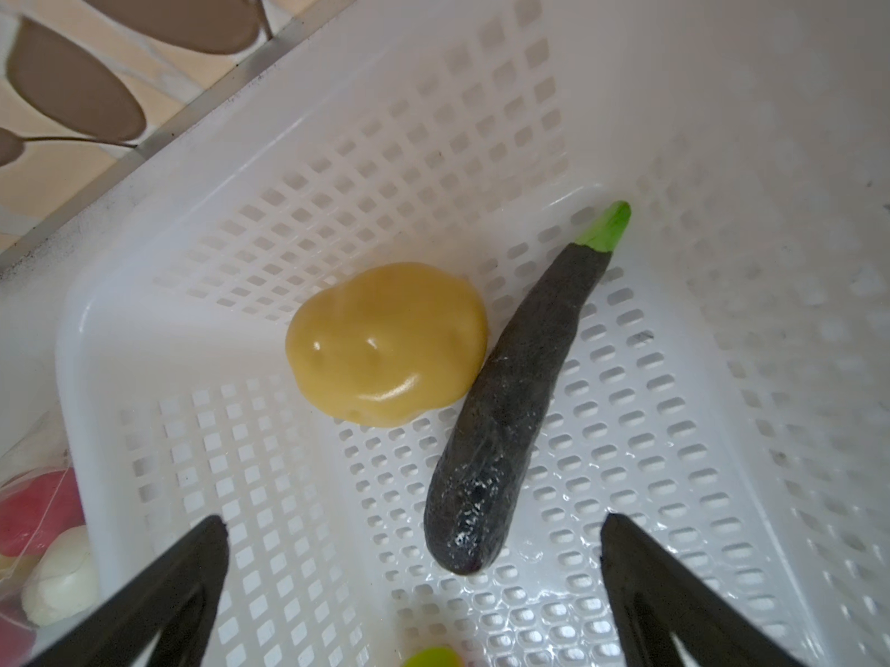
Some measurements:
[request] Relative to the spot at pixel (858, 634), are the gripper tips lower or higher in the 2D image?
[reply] In the 2D image, the gripper tips appear higher than the spot at pixel (858, 634).
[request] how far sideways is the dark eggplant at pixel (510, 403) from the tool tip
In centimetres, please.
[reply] The side offset from the fingertips to the dark eggplant at pixel (510, 403) works out to 4.0 centimetres to the right.
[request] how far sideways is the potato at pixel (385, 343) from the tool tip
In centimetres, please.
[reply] The side offset from the fingertips to the potato at pixel (385, 343) works out to 1.0 centimetres to the left.
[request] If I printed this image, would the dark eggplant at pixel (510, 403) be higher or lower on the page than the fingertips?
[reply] The dark eggplant at pixel (510, 403) is higher in the image.
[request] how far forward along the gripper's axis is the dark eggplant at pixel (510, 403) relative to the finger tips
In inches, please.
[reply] The axial distance from the jaws to the dark eggplant at pixel (510, 403) is 2.3 inches.
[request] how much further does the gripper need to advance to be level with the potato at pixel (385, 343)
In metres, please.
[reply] The gripper's remaining advance to be level with the potato at pixel (385, 343) is 0.070 metres.
